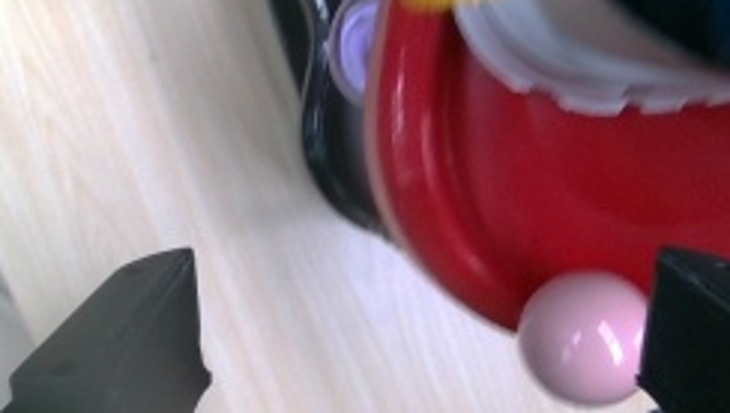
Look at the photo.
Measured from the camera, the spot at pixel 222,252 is 47.0 centimeters away.
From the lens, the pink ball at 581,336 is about 14.1 centimeters away.
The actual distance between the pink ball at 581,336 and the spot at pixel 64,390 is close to 11.0 centimeters.
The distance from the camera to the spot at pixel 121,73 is 44.7 centimeters.
